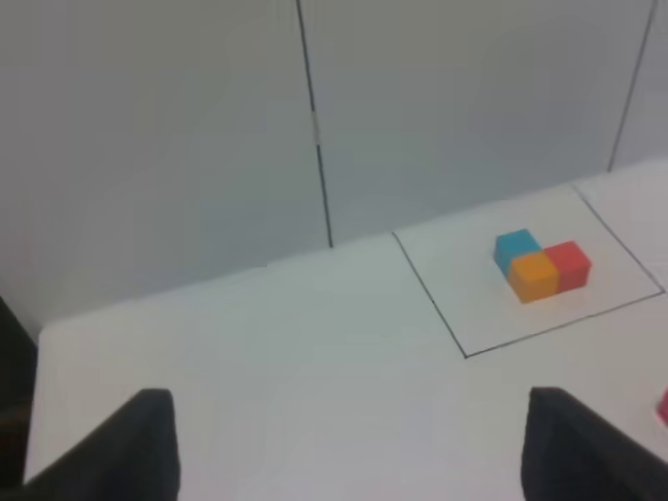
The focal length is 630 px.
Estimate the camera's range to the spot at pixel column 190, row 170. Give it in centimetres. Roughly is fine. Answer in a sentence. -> The spot at pixel column 190, row 170 sits 69 cm from the camera.
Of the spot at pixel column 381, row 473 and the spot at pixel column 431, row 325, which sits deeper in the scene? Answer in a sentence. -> Comparing how far the spot at pixel column 381, row 473 and the spot at pixel column 431, row 325 are from the camera, the farther is the spot at pixel column 431, row 325.
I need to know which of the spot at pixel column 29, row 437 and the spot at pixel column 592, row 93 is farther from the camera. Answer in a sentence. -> Of the spot at pixel column 29, row 437 and the spot at pixel column 592, row 93, the one sitting further away is the spot at pixel column 592, row 93.
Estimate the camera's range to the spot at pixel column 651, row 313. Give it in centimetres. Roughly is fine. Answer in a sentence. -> The camera is separated from the spot at pixel column 651, row 313 by 71 cm.
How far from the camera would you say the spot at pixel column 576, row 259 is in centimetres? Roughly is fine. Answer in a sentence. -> From where the picture was taken, the spot at pixel column 576, row 259 is about 73 cm away.
